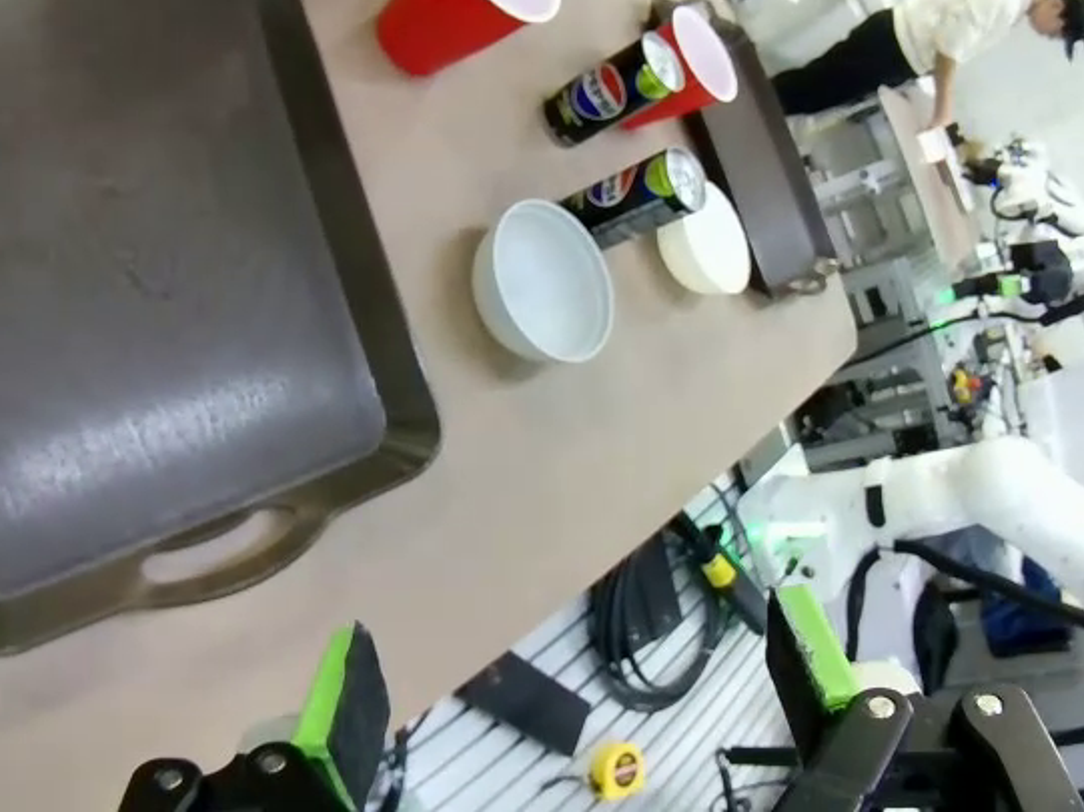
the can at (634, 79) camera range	543 mm
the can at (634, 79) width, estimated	50 mm
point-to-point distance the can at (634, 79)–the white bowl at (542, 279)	180 mm
